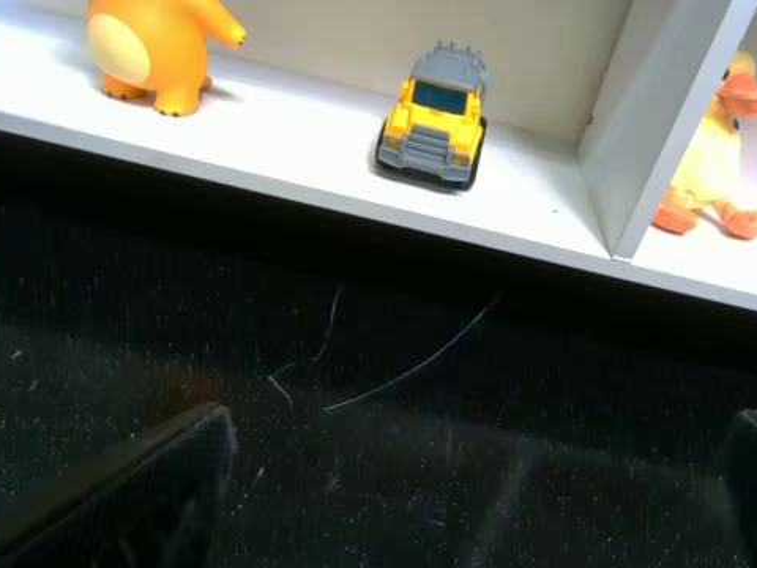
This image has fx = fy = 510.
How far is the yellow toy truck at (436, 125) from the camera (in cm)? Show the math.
Actual size ≈ 7.6 cm
Opposite edges: (422, 173), (461, 49)
Apparent size = √((461 - 422)² + (173 - 49)²) = 130 px
Distance = focal length · actual size / apparent size = 510 · 7.6 / 130 = 29.8 cm
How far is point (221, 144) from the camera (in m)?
0.306
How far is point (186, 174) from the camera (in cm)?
28.9
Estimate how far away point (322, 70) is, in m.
0.445
